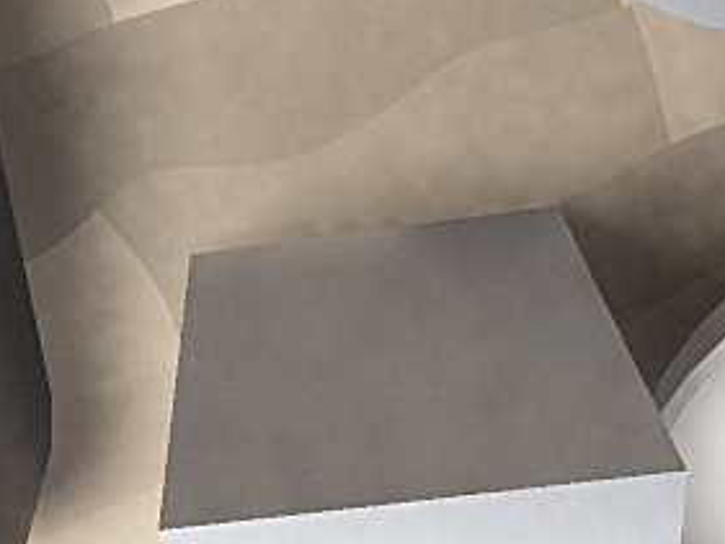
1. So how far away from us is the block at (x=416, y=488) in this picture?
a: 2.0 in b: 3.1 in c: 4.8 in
c
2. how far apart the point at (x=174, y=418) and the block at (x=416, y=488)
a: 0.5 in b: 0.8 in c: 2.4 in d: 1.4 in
d
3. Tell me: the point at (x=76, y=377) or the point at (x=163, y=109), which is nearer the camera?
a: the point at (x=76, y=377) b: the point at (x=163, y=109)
b
